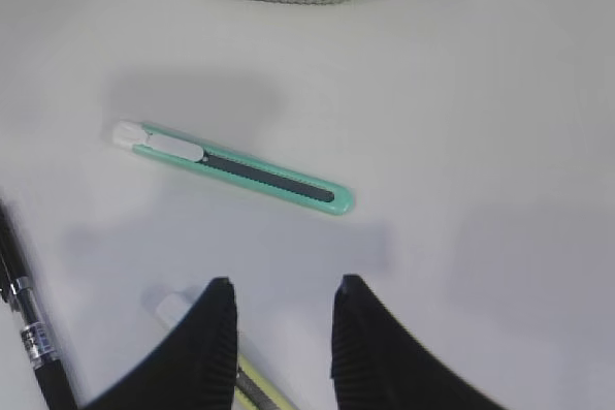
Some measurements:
[request] How far is the green knife at (234, 168) from the end of the gripper fingers? Use a full sentence.
[reply] The Euclidean distance from the gripper fingertips to the green knife at (234, 168) is 5.8in.
